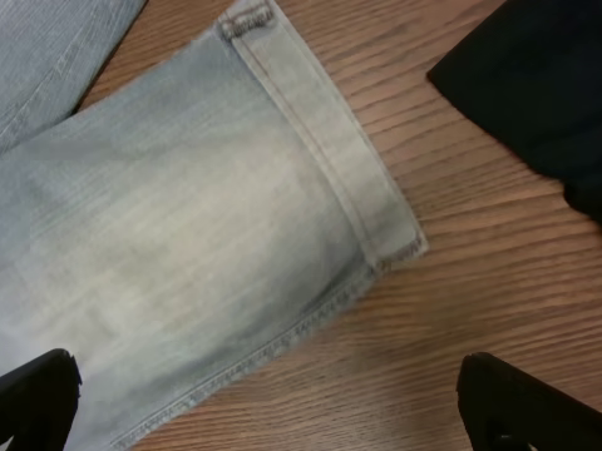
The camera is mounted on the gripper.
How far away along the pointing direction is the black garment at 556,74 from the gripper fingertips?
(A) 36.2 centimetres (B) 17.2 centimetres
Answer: (B) 17.2 centimetres
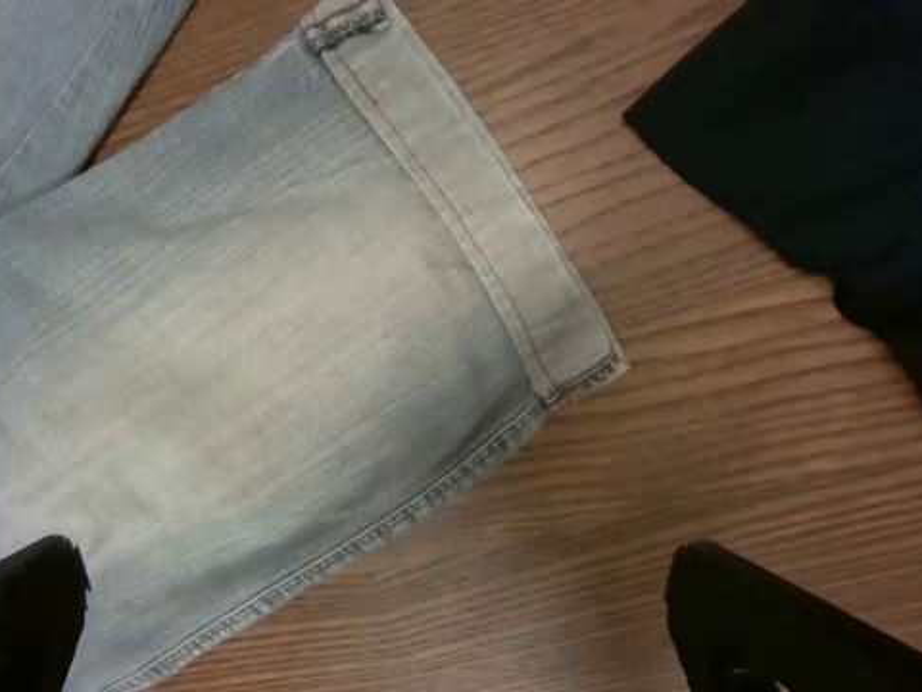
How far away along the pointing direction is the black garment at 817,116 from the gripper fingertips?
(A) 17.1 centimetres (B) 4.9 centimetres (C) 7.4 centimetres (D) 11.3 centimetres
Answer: (A) 17.1 centimetres
